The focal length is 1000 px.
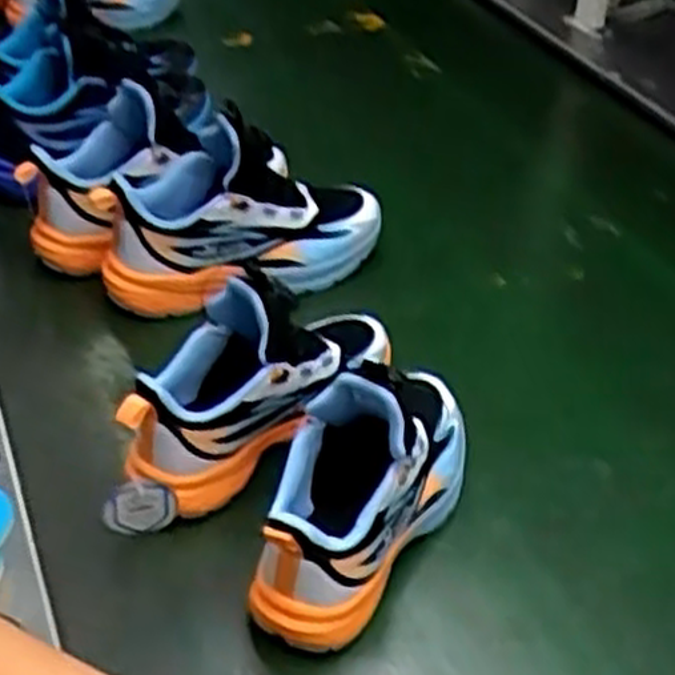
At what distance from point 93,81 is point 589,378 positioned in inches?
20.54

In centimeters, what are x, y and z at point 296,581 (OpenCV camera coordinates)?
(-2.4, 14.1, 58.8)

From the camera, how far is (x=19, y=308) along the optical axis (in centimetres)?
88.2

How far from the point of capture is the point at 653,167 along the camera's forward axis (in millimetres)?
1158

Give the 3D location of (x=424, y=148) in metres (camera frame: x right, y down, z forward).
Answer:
(0.112, -0.244, 1.275)

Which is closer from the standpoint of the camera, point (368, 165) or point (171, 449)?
point (171, 449)

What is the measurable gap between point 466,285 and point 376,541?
1.166 ft

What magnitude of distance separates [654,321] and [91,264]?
0.49 metres

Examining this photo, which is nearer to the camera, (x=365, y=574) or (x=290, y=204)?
(x=365, y=574)

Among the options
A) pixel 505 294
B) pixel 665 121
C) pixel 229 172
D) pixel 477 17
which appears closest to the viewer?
pixel 229 172

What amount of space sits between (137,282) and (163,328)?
0.04 metres

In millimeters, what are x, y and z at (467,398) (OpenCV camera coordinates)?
(104, 49, 798)

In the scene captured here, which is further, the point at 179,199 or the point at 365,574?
the point at 179,199

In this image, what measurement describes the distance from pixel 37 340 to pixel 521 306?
0.42 meters

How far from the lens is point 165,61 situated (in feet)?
3.52

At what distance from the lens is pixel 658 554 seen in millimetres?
668

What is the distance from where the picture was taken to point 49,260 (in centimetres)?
88.0

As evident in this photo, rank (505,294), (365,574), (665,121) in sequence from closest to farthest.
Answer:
(365,574), (505,294), (665,121)

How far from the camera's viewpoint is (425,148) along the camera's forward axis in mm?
1274

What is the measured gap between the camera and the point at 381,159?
4.392ft

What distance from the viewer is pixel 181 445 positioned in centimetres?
66.2

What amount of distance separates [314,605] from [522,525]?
18.7 centimetres

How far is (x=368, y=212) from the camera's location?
903 millimetres
